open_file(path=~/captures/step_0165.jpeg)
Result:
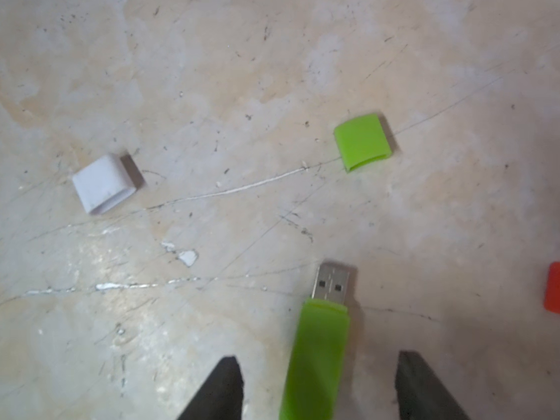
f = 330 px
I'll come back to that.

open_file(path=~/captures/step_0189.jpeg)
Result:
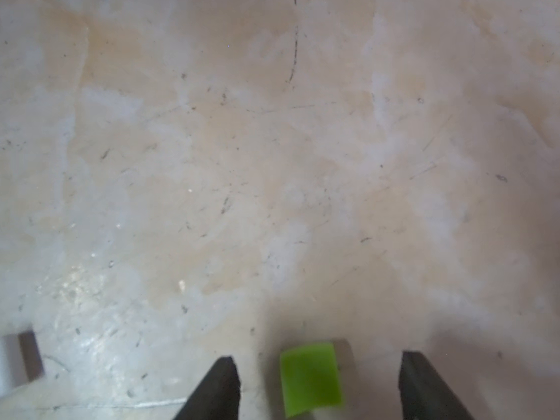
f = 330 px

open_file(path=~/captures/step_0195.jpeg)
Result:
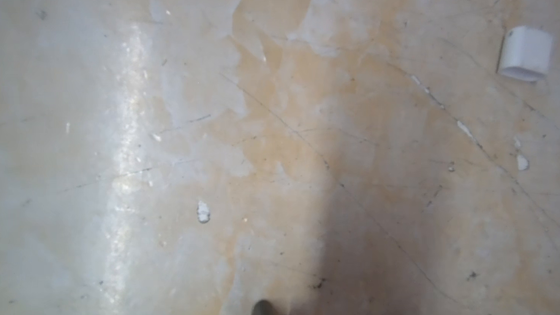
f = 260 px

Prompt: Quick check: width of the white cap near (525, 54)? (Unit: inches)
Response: For the white cap near (525, 54), the width is 0.8 inches.

